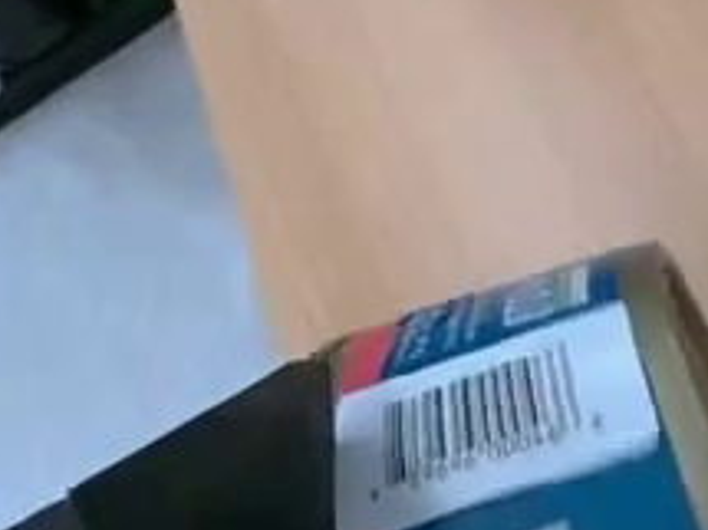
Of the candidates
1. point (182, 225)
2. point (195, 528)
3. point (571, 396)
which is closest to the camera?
point (195, 528)

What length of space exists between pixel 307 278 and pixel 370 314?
19 mm

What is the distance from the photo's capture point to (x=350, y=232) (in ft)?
0.74

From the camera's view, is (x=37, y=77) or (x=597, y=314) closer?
(x=597, y=314)

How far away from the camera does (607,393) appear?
0.10 metres

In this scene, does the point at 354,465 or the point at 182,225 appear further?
the point at 182,225

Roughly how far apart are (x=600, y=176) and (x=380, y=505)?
0.11 m

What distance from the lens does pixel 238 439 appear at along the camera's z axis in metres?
0.09

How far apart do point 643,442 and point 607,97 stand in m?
0.12

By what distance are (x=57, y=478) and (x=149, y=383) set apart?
0.180 feet

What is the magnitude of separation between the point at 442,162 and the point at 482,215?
0.02 metres

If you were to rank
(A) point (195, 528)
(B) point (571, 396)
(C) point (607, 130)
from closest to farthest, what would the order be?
1. (A) point (195, 528)
2. (B) point (571, 396)
3. (C) point (607, 130)

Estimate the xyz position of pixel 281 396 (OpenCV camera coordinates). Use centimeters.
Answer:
(-0.6, 1.2, 10.0)

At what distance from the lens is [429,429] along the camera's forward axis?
104mm

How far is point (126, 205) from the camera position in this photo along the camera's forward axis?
1.603ft

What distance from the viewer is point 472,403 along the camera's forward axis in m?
0.10

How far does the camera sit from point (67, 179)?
20.27 inches

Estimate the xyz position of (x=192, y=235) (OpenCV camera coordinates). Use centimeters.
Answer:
(-6.6, -1.3, 46.0)

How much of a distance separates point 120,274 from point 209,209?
0.05 meters

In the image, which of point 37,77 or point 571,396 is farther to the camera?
point 37,77

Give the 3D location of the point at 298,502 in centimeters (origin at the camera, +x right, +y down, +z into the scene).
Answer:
(-0.5, 2.0, 9.4)

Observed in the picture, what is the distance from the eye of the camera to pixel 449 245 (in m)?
0.21

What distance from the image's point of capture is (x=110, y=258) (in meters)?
0.48
